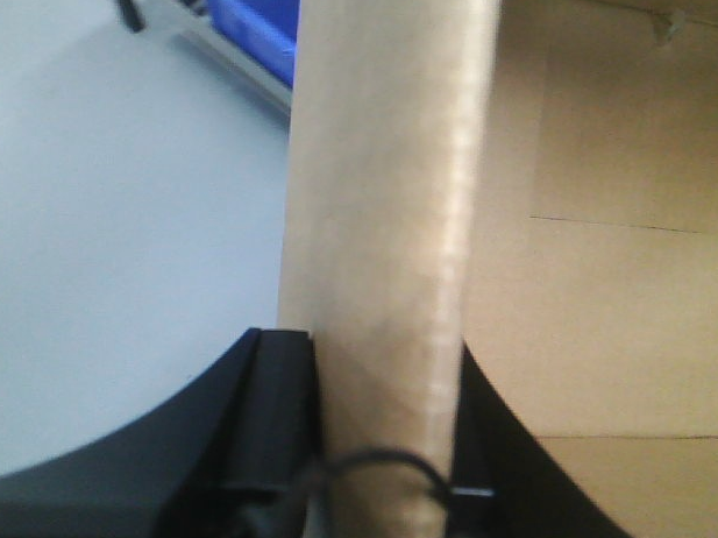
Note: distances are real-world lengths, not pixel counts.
Checking: how far is the spot at pixel (x=540, y=325) from the spot at pixel (x=539, y=141)? Round it.
Answer: 4 inches.
How far does the spot at pixel (x=436, y=228) sit from the spot at pixel (x=575, y=12)? Round it.
Answer: 12 inches.
Could you check if the spot at pixel (x=540, y=325) is closer to the camera than 10 inches?
Answer: No.
The spot at pixel (x=372, y=471) or the spot at pixel (x=539, y=141): which one is farther away from the camera?
Answer: The spot at pixel (x=539, y=141).
